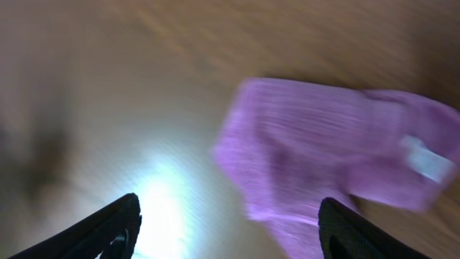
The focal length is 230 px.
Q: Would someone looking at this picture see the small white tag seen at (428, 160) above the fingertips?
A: Yes.
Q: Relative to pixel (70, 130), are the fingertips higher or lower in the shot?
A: In the shot, the fingertips appear lower than pixel (70, 130).
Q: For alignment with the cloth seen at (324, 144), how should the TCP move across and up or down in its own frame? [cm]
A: Move 9.0 cm to the right and 3.3 cm down.
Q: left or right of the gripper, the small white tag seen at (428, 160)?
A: From what I can see, right.
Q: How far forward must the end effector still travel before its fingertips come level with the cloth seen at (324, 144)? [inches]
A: 4.8 in ahead.
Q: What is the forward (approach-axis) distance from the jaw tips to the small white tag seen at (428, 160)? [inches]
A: 4.0 in ahead.
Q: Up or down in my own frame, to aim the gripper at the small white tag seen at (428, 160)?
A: You'd move down.
